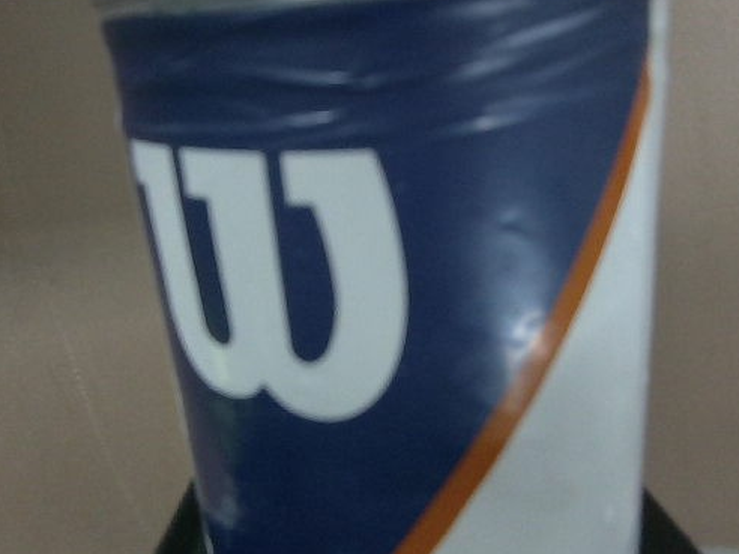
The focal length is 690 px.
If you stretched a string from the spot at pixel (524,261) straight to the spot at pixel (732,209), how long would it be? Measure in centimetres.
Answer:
15.3
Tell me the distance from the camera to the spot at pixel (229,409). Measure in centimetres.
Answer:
13.1
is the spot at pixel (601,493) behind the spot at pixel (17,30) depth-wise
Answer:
Nope.
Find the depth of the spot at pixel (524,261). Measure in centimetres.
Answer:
13.5
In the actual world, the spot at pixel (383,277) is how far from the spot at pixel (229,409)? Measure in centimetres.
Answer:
3.9
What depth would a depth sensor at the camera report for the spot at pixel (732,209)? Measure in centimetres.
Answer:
24.9
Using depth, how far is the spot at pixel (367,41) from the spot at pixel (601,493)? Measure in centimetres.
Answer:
9.9
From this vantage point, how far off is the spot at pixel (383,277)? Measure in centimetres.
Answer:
12.2
